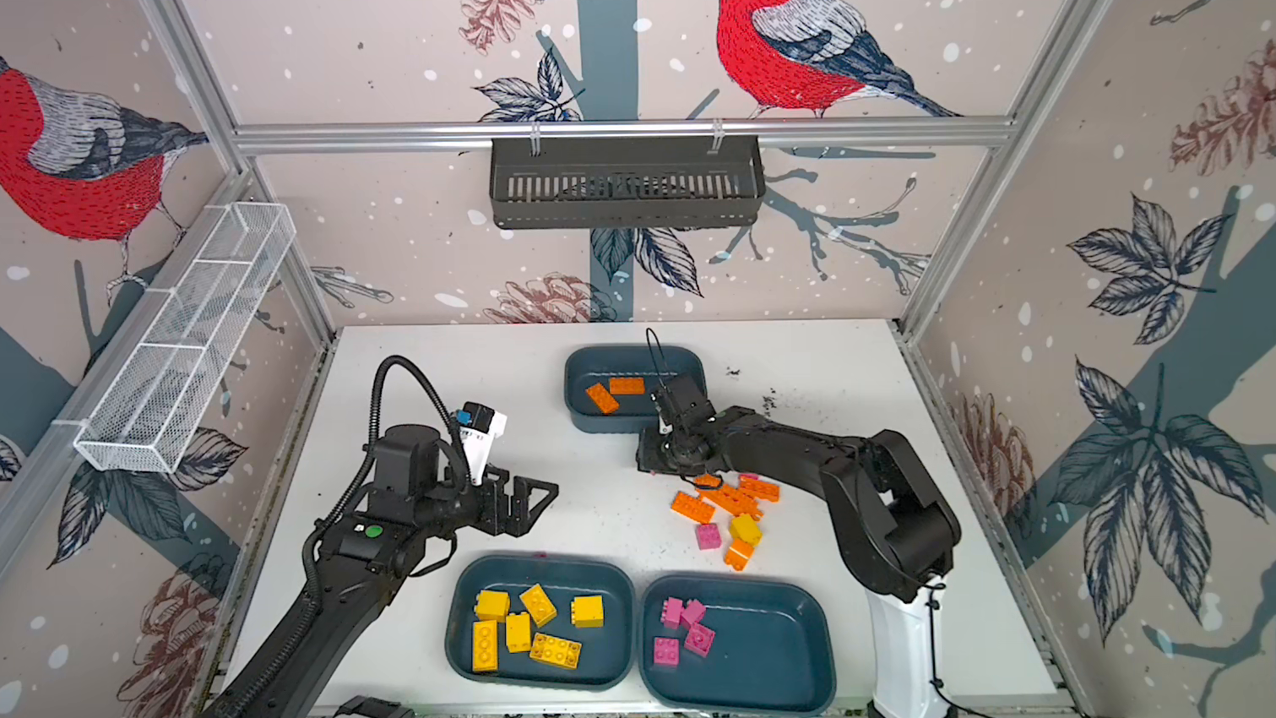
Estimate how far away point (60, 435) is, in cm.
63.7
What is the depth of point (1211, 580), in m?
0.66
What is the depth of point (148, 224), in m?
0.82
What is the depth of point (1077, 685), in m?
0.85
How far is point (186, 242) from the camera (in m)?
0.86
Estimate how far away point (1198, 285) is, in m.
0.67
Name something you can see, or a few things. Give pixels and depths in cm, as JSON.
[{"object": "yellow tall lego brick", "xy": [518, 625], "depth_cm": 83.9}, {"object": "yellow small lego brick", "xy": [746, 529], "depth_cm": 93.8}, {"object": "yellow square lego brick", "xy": [587, 611], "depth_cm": 85.3}, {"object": "yellow flat lego brick", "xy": [534, 600], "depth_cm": 87.7}, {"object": "yellow long lego brick", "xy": [485, 633], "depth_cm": 85.2}, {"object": "black hanging wire basket", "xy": [567, 182], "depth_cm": 110.3}]
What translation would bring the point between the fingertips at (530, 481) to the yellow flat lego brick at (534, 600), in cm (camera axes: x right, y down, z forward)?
-0.1, 18.2, 7.7
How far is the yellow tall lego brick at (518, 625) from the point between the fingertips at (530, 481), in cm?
20.8
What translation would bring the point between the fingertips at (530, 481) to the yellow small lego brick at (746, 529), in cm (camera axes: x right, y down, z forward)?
31.8, 9.5, 13.8
